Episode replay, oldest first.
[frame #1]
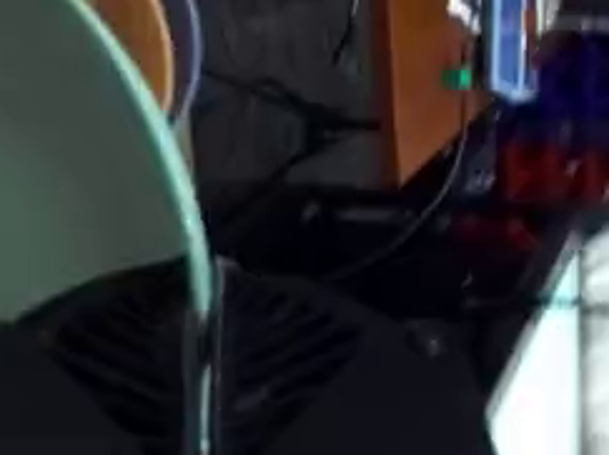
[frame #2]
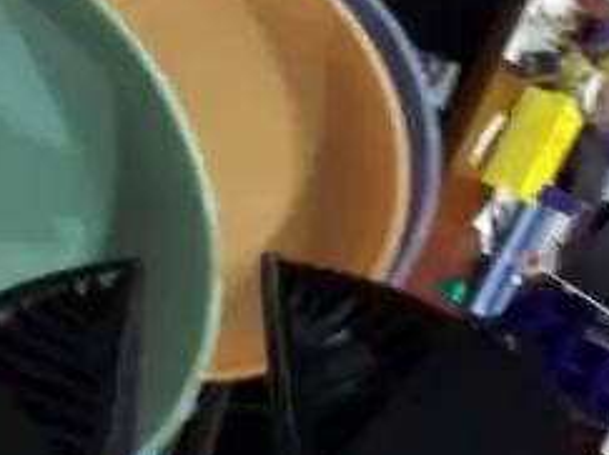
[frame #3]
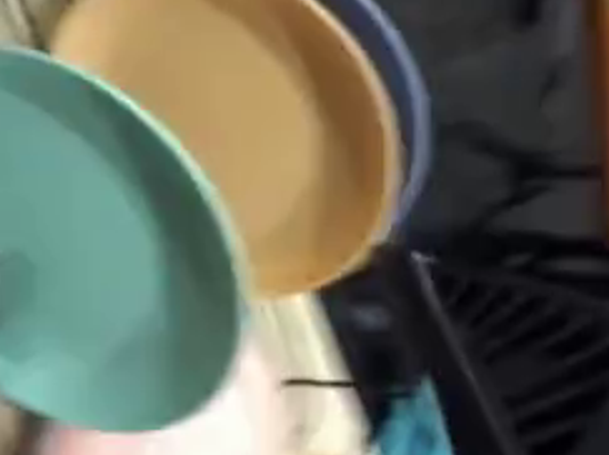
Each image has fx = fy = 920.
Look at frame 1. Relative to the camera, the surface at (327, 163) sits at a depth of 332 centimeters.
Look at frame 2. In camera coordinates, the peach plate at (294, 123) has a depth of 34 centimeters.
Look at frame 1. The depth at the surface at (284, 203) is 309 centimeters.
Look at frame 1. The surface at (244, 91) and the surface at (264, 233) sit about 48 centimeters from each other.
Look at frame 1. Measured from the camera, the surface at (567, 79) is 530 centimeters away.
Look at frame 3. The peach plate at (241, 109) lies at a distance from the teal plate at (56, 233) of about 12 centimeters.
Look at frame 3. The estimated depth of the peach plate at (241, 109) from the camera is 43 centimeters.
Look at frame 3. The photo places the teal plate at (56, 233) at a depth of 35 centimeters.
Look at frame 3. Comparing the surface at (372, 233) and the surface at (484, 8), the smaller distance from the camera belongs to the surface at (372, 233).
